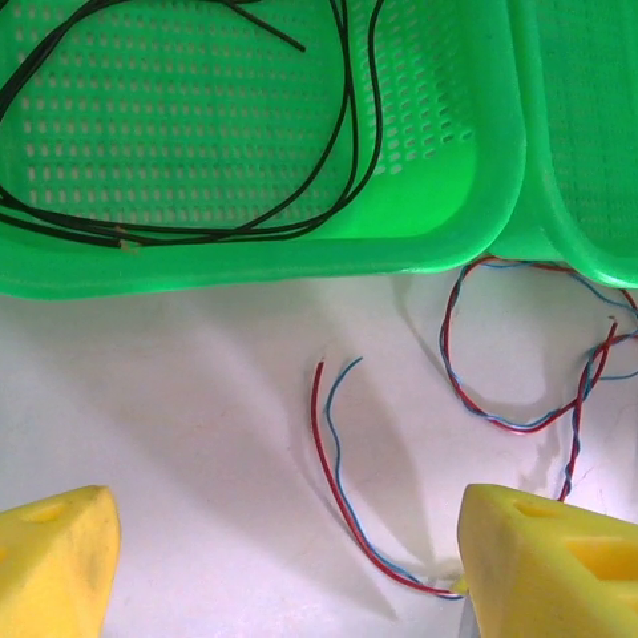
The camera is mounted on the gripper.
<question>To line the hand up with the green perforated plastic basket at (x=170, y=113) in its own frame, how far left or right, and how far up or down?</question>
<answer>Left 0.062 m and up 0.050 m.</answer>
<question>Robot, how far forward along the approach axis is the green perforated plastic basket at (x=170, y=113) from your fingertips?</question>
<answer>0.228 m.</answer>
